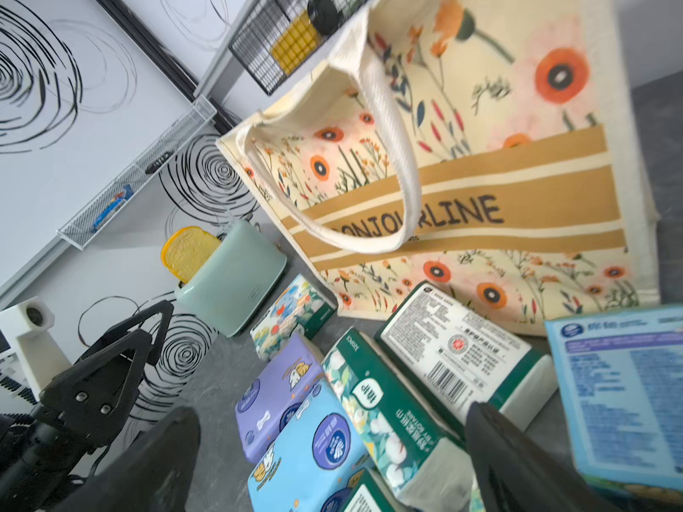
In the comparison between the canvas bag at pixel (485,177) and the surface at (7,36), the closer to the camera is the canvas bag at pixel (485,177).
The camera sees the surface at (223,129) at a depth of 85.5 cm.
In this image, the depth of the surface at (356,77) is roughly 17.0 cm.
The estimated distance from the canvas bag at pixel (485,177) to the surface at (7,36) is 95.2 cm.
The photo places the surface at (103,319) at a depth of 65.4 cm.
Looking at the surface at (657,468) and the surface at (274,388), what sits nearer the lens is the surface at (657,468).
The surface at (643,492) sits 16.1 cm from the camera.
